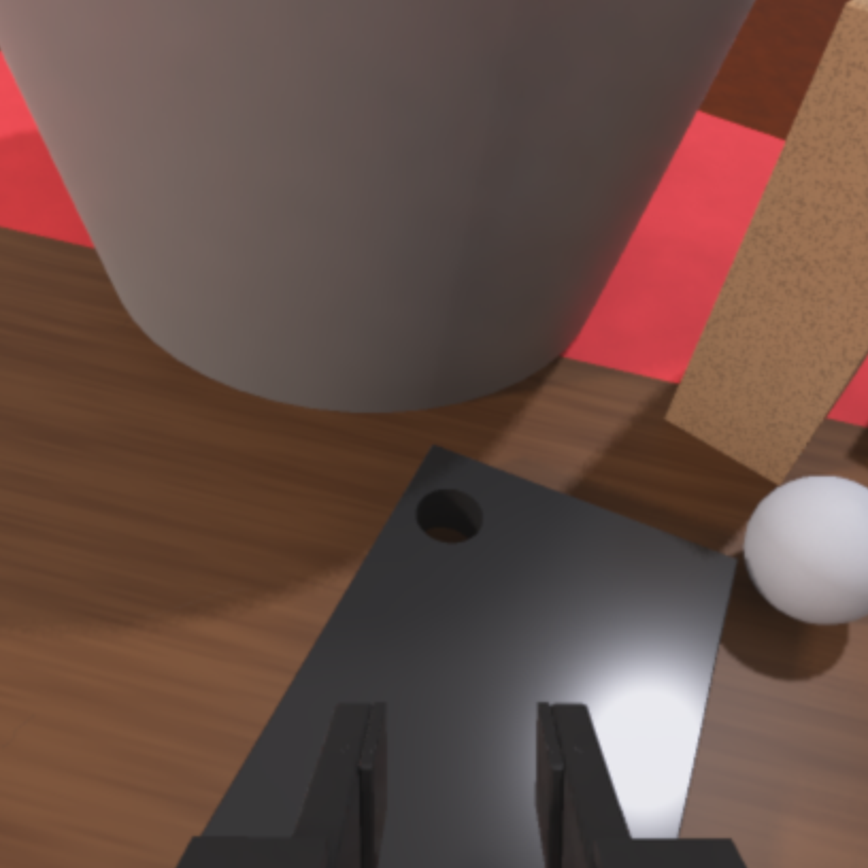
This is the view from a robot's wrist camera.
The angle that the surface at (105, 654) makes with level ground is 0 degrees.
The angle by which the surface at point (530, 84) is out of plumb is 9 degrees.
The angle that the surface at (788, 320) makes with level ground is 90 degrees.
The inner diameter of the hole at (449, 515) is 19 mm.
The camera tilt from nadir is 43 degrees.
